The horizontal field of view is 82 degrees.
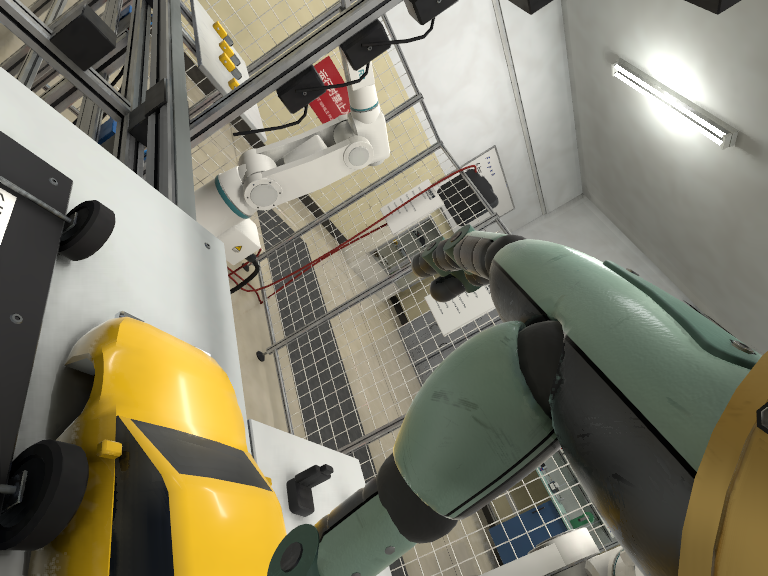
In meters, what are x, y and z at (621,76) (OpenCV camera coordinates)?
(2.019, -1.798, 3.729)

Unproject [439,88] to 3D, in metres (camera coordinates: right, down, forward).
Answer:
(0.554, -1.990, 4.375)

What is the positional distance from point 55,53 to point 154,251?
46.3 centimetres

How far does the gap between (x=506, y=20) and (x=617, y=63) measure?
3.521 ft

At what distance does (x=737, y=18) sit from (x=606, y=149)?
2378 mm

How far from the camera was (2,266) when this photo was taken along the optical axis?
8.22 inches

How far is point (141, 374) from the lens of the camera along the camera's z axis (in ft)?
0.74

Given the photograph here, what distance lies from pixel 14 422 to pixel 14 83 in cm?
26.3

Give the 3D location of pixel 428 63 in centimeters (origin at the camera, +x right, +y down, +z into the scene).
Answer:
(42.1, -212.4, 415.1)

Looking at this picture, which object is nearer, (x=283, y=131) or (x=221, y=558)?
(x=221, y=558)

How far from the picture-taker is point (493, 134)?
197.04 inches

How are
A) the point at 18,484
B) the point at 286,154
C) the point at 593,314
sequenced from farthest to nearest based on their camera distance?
the point at 286,154 → the point at 18,484 → the point at 593,314

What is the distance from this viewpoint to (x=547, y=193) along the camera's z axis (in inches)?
235.86

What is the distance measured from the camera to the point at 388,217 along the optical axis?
90.60 inches

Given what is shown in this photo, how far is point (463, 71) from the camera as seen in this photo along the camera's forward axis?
4.32 m

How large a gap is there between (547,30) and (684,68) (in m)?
1.58

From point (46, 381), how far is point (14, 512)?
73mm

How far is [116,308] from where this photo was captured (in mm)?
284

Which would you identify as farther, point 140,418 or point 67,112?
point 67,112

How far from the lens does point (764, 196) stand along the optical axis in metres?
3.06

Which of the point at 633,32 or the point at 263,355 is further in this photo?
the point at 633,32

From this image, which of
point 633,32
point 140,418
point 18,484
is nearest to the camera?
point 18,484

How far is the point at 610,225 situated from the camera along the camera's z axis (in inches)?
228.51
